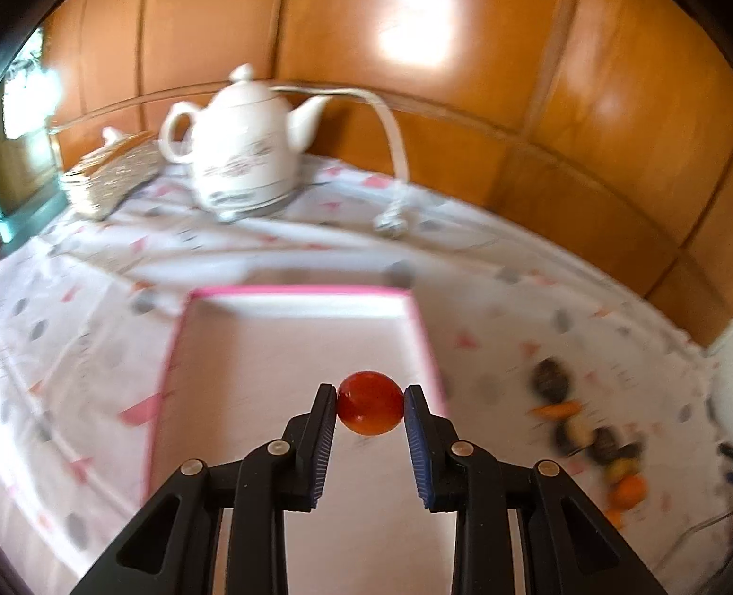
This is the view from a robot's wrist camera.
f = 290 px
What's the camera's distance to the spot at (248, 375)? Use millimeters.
about 201 millimeters

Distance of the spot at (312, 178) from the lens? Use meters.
about 0.417 meters

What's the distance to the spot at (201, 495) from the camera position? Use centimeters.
about 4.9 centimeters

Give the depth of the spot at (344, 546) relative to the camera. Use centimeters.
about 12.9 centimeters

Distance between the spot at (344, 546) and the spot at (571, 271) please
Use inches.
about 18.2 inches

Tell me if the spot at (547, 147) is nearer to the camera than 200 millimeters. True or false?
false

